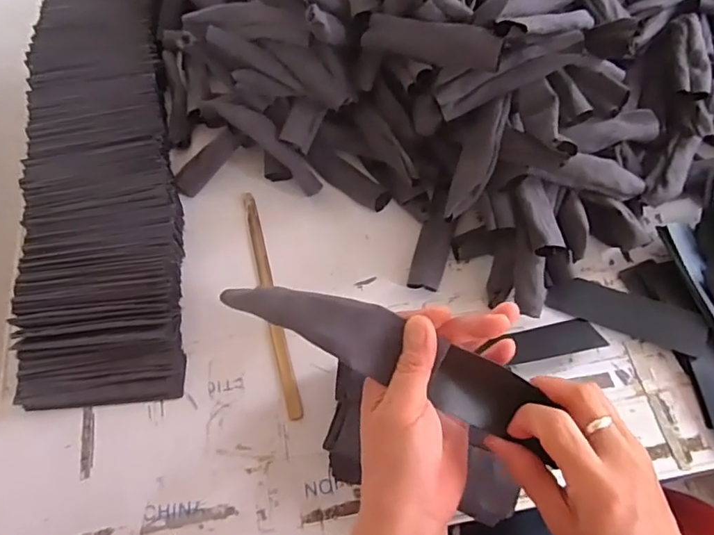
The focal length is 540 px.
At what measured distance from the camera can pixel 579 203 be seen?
0.574 metres

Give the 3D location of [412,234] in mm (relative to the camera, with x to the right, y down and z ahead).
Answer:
(62, -37, 612)

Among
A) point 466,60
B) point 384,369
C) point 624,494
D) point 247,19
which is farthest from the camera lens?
point 247,19

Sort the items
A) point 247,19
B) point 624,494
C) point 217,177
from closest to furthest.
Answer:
point 624,494 < point 247,19 < point 217,177

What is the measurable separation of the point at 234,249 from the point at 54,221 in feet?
0.615

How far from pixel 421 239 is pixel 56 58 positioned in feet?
1.749

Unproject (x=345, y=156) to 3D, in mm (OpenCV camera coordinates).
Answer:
(-14, -135, 662)

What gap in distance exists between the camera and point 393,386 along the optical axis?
0.328 metres

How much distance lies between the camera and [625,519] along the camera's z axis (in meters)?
0.284

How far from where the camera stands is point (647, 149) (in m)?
0.645

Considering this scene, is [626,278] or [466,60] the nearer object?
[466,60]

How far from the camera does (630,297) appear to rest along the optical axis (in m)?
0.560

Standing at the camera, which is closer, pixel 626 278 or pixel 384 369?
pixel 384 369

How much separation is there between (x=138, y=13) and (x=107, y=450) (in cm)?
57.1

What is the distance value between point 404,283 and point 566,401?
27.9 cm

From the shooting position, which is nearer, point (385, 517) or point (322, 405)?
point (385, 517)

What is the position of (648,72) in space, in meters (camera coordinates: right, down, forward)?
(0.348, -0.233, 0.651)

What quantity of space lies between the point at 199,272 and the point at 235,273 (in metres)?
0.040

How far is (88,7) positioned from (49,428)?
0.579m

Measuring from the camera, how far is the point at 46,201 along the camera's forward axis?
1.986ft

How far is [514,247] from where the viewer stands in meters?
0.551

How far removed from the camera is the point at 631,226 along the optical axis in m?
0.567

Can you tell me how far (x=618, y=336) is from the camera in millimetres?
555
